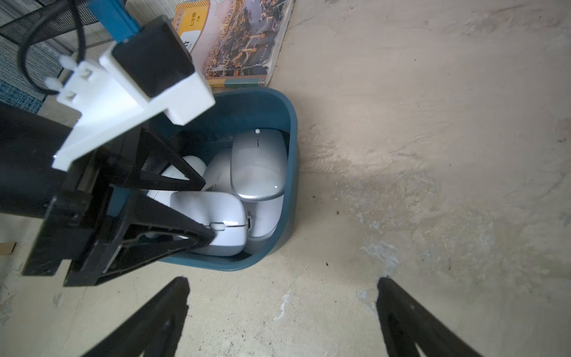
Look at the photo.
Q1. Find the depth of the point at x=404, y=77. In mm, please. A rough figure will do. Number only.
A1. 236

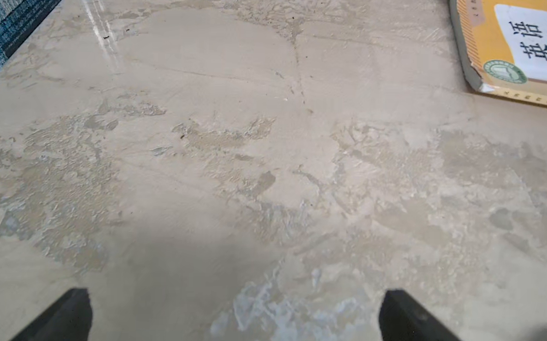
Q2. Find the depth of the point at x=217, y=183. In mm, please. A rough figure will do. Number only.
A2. 194

